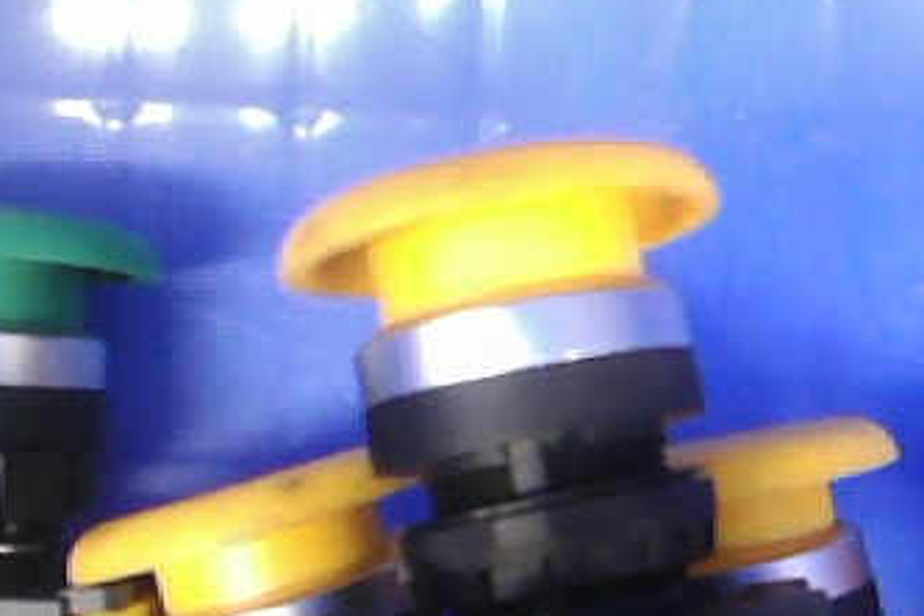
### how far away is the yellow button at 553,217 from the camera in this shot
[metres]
0.113 metres.

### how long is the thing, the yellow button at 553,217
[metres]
0.040 metres.

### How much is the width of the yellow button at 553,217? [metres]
0.012 metres.

